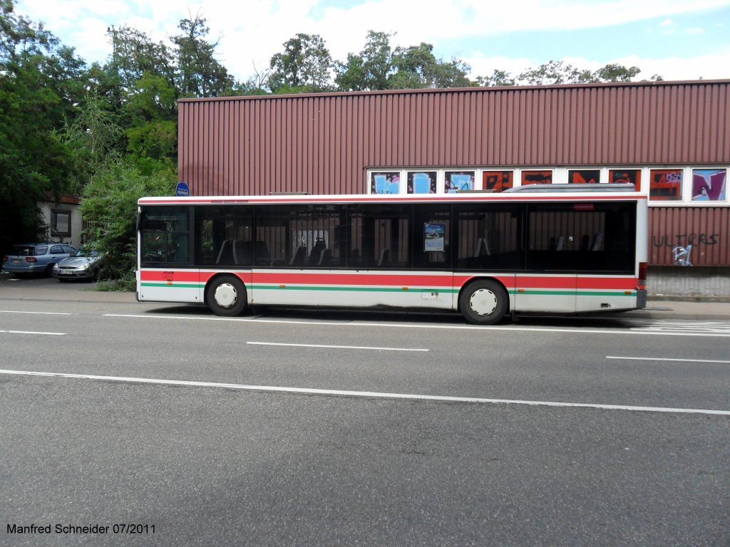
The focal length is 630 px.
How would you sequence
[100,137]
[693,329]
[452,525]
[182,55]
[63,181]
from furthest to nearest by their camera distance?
[182,55], [100,137], [63,181], [693,329], [452,525]

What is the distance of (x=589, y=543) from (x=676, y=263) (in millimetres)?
16492

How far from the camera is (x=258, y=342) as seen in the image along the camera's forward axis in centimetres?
995

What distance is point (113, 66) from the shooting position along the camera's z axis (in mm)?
60594

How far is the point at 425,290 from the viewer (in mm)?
12766

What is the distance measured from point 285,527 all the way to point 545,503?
156cm

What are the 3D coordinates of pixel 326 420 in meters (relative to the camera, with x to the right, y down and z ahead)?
(-0.34, 1.29, 5.50)

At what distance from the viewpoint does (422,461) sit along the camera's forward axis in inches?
177

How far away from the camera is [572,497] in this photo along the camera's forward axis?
3.89 metres

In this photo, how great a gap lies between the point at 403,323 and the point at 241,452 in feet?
27.5

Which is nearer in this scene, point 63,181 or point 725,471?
point 725,471

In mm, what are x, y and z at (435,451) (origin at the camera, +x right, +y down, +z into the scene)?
(526, 1333, 4715)

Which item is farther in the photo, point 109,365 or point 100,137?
point 100,137

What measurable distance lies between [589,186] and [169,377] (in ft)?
29.3

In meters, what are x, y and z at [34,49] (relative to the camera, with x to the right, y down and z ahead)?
(-21.06, -14.29, 40.09)

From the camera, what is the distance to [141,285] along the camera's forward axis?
1405cm

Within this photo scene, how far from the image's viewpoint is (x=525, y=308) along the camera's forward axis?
1244cm

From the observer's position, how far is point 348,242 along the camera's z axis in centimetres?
1318

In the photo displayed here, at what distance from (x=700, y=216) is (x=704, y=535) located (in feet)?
54.6

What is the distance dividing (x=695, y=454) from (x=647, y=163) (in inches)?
613

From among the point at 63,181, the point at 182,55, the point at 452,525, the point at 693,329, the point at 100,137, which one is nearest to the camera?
the point at 452,525

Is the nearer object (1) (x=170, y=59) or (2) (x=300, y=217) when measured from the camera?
(2) (x=300, y=217)

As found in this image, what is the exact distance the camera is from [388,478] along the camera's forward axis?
165 inches
